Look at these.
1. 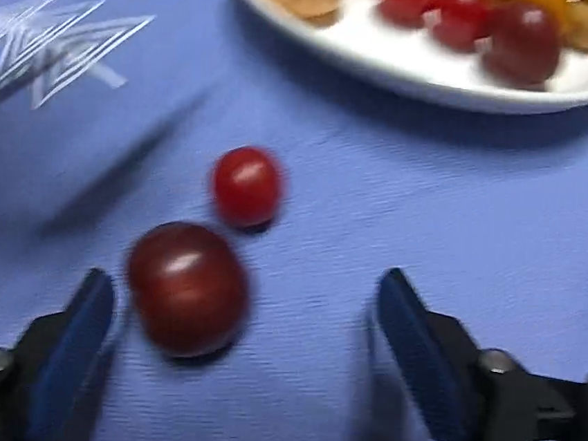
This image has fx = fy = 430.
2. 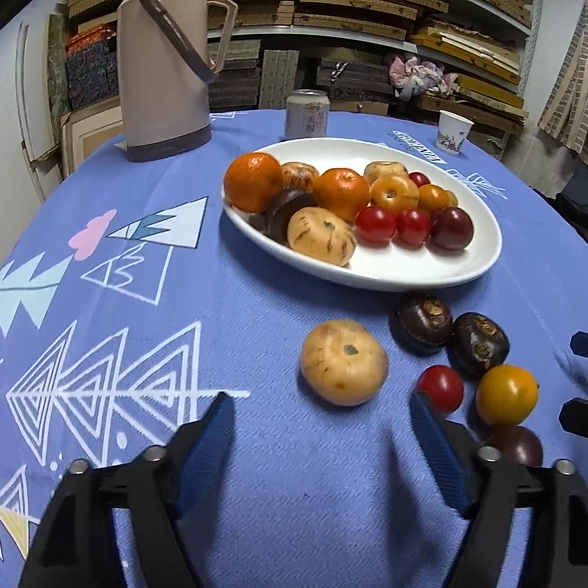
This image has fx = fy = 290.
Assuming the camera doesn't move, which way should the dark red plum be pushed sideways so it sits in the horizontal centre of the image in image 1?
right

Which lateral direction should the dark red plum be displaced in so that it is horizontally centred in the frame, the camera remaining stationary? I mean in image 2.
left

